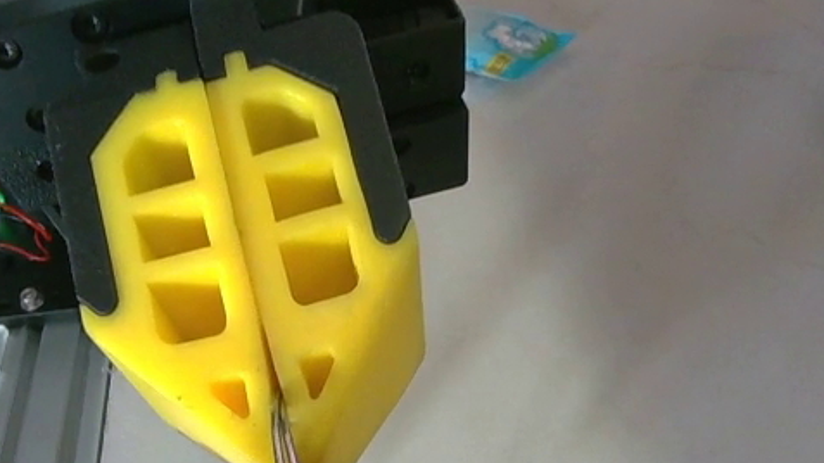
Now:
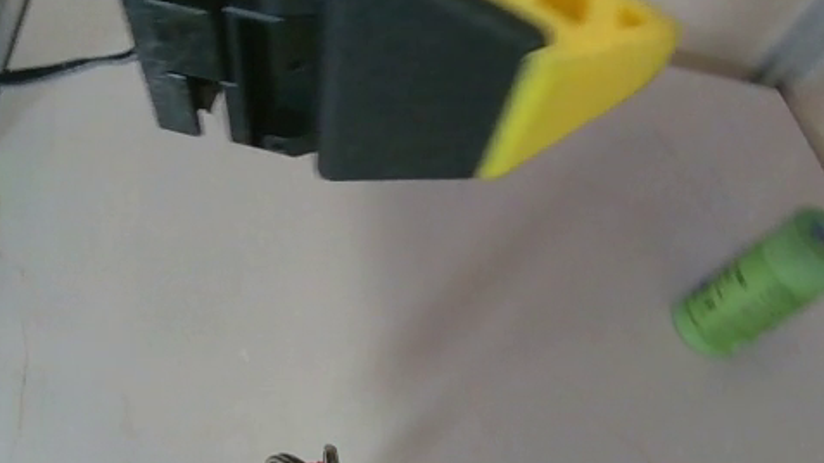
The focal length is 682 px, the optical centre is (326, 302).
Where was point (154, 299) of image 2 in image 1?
hidden
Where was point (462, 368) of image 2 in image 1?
[619, 242]
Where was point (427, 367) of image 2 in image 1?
[582, 248]
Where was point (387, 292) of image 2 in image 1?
[523, 197]
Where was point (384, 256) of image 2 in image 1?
[511, 169]
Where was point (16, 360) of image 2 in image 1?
hidden
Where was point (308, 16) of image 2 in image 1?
moved
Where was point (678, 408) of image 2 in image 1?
out of view
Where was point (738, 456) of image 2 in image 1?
out of view
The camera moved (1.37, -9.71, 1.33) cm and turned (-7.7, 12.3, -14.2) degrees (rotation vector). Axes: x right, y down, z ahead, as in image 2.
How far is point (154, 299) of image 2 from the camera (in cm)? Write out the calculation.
In image 1: hidden, so can't triangulate
Estimated depth: about 38.0 cm
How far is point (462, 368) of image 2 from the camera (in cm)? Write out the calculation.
In image 1: (619, 242)
Lens distortion: small
Without the rotation = (619, 242) rotated by (7.7, -12.3, 14.2) degrees = (478, 209)
Parallax in y = 209 - 368 = -159 px
Pixels from centre = 209 - 302 = -93 px
Depth = (focal length * move down - pixels from centre * move ahead) / parallax = (682 * (-9.71) - (-93) * 1.33) / (-159) = (-6622.22 - (-123.69)) / (-159) = -6498.53 / (-159) = 40.9 cm
